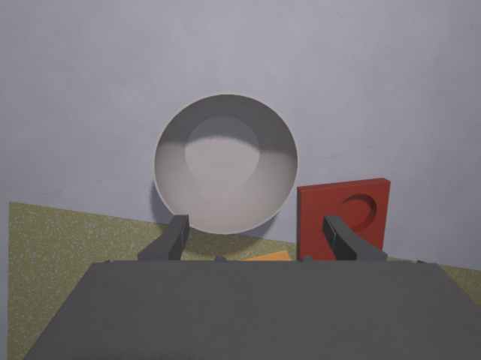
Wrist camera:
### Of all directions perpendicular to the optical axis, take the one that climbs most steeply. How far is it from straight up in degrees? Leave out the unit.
69

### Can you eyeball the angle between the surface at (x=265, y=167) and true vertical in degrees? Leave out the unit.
32

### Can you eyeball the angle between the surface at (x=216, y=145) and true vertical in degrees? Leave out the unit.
90

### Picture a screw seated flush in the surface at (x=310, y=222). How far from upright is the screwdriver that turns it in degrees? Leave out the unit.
0

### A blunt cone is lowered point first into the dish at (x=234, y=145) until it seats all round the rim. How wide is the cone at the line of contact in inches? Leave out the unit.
5

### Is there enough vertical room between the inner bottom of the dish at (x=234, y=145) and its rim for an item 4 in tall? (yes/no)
No

